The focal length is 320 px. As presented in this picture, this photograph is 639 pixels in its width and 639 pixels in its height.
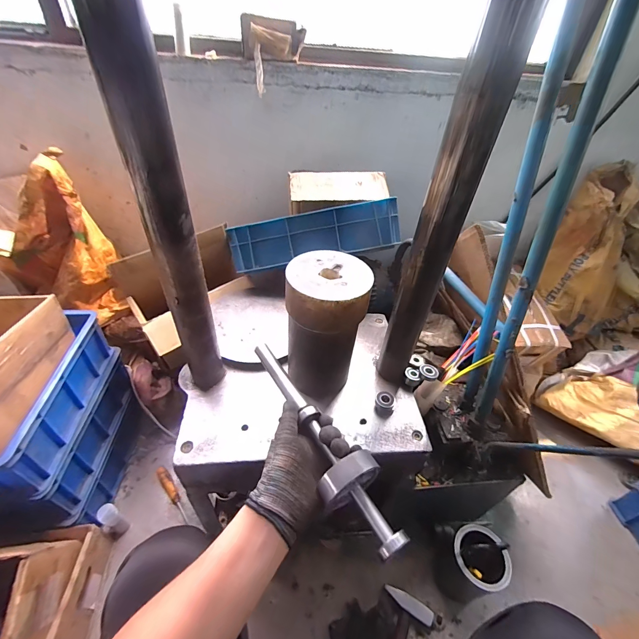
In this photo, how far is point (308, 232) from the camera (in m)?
0.813

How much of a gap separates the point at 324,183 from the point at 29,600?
1.012 m

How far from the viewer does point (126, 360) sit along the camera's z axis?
101.6 cm

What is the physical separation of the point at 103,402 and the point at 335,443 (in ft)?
2.543

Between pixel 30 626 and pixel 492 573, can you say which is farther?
pixel 492 573

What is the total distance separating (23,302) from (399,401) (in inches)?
35.21

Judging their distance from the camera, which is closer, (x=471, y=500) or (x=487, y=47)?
(x=487, y=47)

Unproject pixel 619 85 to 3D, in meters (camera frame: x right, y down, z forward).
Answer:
(0.872, -0.679, 0.926)

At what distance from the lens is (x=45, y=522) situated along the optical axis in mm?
787

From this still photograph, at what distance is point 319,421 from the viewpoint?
0.436m

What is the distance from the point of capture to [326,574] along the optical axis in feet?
2.589

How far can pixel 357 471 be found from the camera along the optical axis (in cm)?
35.9

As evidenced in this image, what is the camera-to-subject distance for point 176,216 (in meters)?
0.424

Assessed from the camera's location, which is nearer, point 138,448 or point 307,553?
point 307,553

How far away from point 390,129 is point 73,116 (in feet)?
2.880

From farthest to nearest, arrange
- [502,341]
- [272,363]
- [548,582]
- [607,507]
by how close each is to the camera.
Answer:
[607,507] → [548,582] → [502,341] → [272,363]

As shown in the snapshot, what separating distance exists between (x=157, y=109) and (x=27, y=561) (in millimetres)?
771

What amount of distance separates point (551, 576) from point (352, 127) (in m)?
1.331

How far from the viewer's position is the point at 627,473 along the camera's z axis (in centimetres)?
105.5

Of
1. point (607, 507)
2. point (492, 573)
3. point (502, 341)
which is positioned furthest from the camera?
point (607, 507)

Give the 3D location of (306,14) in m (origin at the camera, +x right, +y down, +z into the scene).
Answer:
(-0.036, -0.821, 0.857)

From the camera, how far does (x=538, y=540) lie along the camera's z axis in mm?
888

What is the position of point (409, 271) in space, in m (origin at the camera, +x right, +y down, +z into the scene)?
(0.151, -0.080, 0.533)
